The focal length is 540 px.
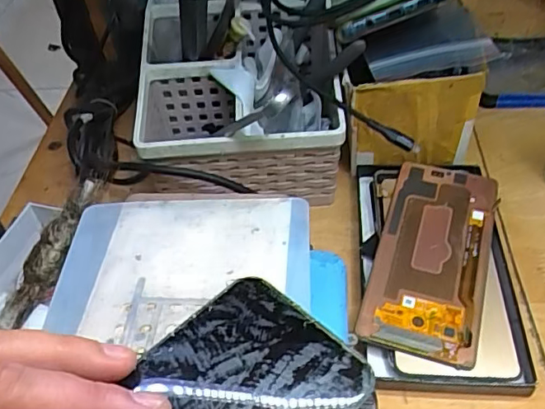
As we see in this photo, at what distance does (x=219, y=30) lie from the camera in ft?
1.48

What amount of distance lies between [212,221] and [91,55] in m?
0.38

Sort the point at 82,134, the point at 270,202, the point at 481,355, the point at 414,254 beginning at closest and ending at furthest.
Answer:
1. the point at 270,202
2. the point at 481,355
3. the point at 414,254
4. the point at 82,134

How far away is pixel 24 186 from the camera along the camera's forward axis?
0.47 meters

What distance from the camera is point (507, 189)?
410 mm

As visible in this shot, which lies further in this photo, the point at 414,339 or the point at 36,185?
the point at 36,185

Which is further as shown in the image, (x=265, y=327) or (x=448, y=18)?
(x=448, y=18)

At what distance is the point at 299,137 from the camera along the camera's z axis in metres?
0.37

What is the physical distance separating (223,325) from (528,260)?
25.6cm

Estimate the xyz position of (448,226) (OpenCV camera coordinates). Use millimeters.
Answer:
(122, 15, 375)

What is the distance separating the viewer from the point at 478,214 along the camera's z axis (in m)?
0.38

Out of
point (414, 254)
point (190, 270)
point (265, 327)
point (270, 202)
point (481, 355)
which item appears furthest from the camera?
point (414, 254)

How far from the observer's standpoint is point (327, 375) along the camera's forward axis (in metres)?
0.18

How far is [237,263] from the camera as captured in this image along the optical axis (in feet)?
0.75

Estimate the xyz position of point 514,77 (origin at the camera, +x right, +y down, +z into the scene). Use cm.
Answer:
(21.6, -11.3, 48.3)

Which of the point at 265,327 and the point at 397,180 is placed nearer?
the point at 265,327

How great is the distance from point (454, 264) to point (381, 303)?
57mm

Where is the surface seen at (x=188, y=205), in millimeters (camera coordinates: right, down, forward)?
(-39, 1, 252)

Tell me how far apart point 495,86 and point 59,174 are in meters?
0.40

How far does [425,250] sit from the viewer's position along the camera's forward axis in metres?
0.36

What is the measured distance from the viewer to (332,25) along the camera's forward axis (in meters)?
0.35

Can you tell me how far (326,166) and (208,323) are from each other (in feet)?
0.69

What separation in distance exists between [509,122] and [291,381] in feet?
1.17
